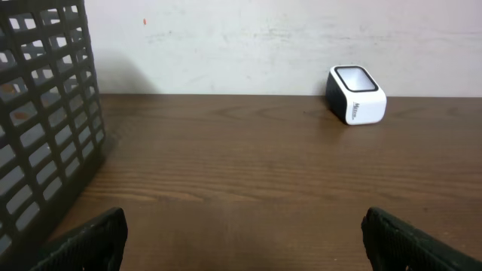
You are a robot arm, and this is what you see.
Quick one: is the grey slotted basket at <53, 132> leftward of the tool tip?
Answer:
Yes
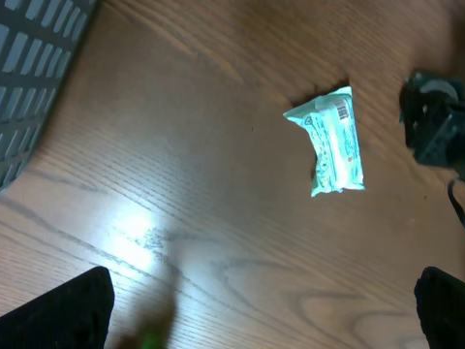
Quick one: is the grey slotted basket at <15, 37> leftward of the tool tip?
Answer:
Yes
